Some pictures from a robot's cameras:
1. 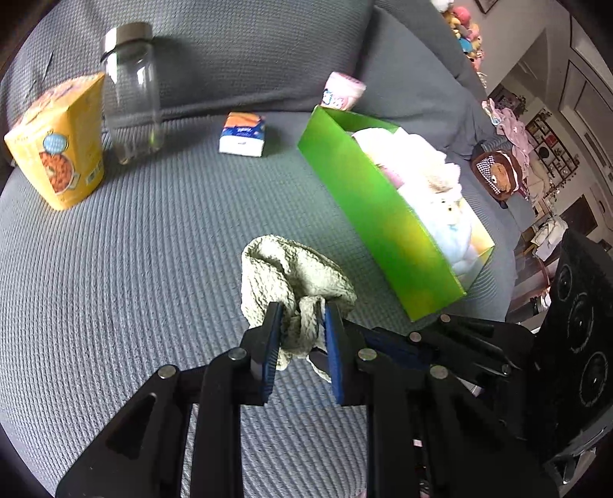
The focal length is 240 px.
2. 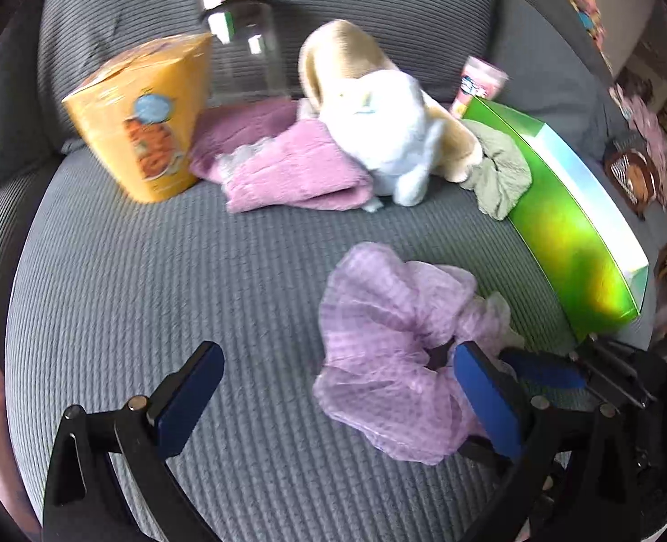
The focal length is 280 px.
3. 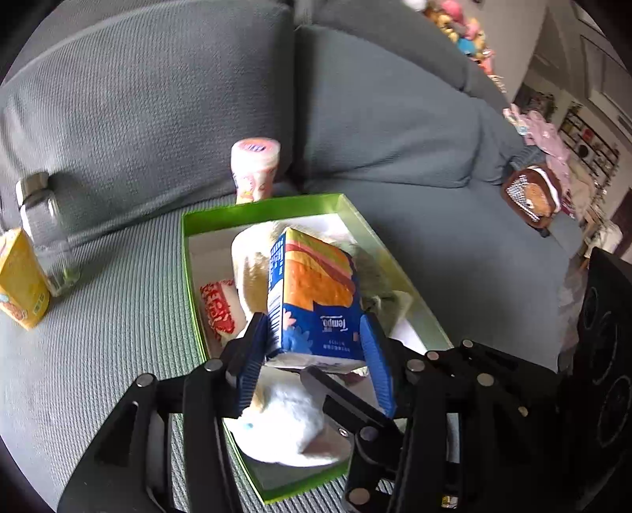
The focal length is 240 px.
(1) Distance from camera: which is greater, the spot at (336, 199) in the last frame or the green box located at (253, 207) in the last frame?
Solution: spot at (336, 199) in the last frame
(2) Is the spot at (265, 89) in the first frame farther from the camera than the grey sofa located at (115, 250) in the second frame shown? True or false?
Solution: True.
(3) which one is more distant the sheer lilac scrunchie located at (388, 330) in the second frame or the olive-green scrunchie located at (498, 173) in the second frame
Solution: olive-green scrunchie
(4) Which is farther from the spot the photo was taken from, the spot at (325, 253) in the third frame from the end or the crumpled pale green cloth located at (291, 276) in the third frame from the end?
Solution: spot at (325, 253) in the third frame from the end
